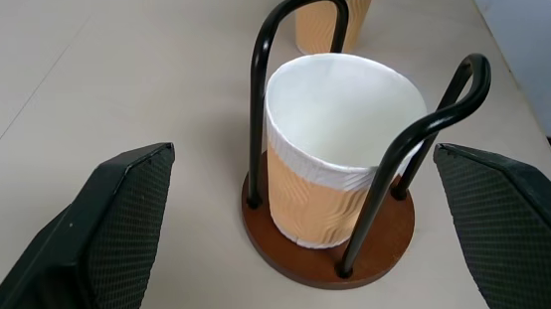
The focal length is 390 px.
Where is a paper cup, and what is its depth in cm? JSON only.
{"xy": [336, 108], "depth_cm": 21.6}
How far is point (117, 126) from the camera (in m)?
0.28
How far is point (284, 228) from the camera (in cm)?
21.7
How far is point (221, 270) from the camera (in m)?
0.22
